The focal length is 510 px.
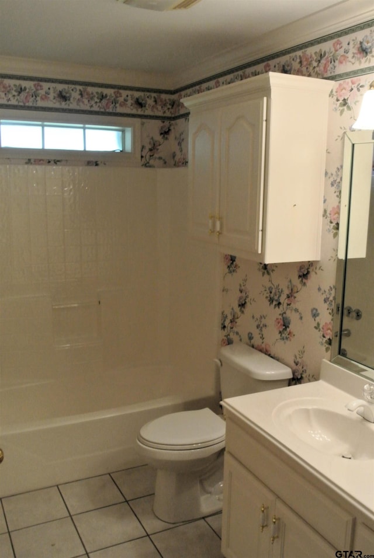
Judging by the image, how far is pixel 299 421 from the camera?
193 cm

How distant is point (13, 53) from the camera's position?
111 inches

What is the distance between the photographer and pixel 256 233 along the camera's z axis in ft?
6.79

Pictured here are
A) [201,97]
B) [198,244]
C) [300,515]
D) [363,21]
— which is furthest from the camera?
[198,244]

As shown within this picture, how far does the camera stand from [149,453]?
7.64 ft

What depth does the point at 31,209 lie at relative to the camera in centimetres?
314

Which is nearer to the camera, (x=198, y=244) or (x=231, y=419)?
(x=231, y=419)

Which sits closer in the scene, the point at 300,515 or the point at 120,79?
the point at 300,515

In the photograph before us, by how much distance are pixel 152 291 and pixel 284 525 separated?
2125 mm

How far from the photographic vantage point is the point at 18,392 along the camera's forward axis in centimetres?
322

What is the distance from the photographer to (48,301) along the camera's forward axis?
3258mm

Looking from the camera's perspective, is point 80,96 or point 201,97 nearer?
point 201,97

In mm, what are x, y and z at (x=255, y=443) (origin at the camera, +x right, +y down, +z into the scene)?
(242, 586, 1802)

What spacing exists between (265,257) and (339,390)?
0.63 metres

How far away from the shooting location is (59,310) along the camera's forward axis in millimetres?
3303

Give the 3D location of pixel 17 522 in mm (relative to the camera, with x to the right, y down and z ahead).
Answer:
(-812, 1168, 2436)

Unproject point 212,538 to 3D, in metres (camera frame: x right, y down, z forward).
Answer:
(0.12, 1.20, 2.35)

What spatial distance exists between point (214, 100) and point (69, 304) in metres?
1.68

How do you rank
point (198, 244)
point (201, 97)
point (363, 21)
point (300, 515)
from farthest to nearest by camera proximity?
point (198, 244) → point (201, 97) → point (363, 21) → point (300, 515)

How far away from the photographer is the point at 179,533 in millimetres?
2373

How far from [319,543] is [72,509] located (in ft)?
4.80

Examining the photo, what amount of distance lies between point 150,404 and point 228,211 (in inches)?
50.5

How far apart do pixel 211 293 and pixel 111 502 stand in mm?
1257
